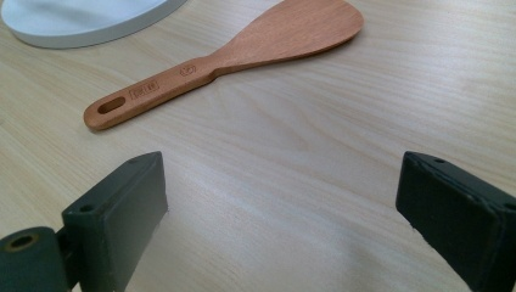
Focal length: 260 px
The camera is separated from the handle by 18 centimeters.
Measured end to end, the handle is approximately 9 centimeters.
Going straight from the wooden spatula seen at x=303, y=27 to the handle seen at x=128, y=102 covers 14 centimeters.
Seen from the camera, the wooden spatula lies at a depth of 21 centimeters.
